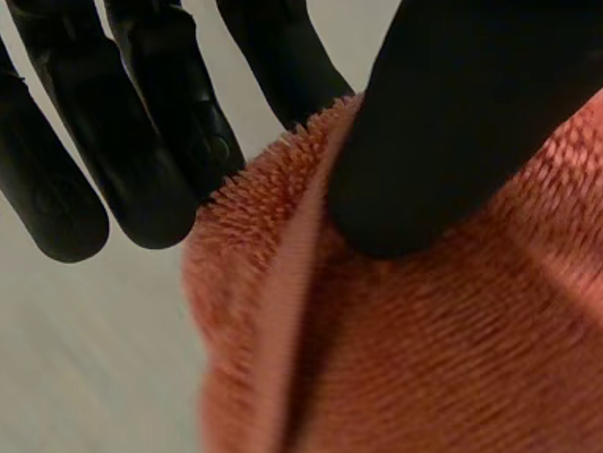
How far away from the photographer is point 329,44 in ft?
1.998

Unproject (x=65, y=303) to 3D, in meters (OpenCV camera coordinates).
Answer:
(-0.211, 0.069, 0.533)

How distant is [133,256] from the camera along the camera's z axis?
1.806 feet

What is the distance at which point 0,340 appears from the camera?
1.696 feet

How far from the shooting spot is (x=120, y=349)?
547 millimetres

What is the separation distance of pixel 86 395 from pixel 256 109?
304mm

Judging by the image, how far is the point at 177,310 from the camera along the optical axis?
0.563m

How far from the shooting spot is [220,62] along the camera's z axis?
571 millimetres

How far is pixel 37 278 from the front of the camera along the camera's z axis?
0.527m

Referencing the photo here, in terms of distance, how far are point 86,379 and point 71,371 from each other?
1.5cm

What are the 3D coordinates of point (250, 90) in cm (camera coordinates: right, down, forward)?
(-4.8, -12.5, 57.5)

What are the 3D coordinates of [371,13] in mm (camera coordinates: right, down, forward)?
(67, -207, 623)

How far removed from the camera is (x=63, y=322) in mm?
533

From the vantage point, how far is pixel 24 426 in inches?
20.52

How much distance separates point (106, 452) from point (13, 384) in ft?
0.343
